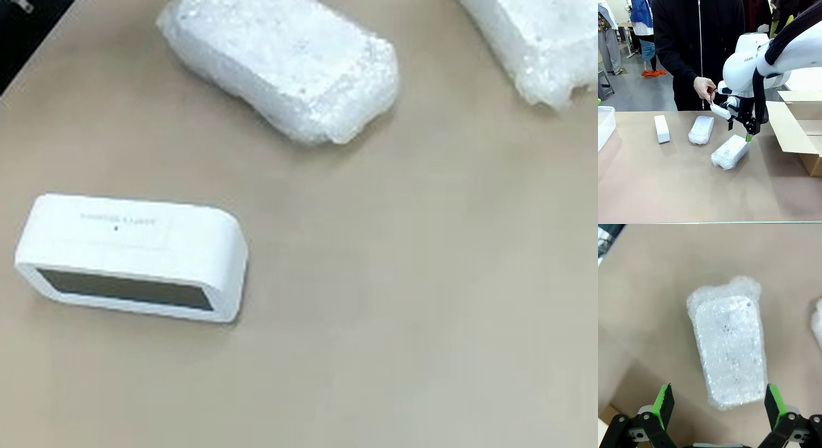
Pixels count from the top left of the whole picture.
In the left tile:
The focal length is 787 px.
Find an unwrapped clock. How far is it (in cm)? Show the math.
Location: (129, 253)
Edge pixels: (21, 241), (245, 269)
Size in the image = √((245 − 21)² + (269 − 241)²) = 226 px
Real size ≈ 13.8 cm
Distance from the camera = focal length × real size / size in the image = 787 × 13.8 / 226 = 48.1 cm
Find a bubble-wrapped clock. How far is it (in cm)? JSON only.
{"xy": [277, 46], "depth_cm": 50.9}
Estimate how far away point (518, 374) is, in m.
0.459
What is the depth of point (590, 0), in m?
0.481
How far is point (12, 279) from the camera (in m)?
0.538
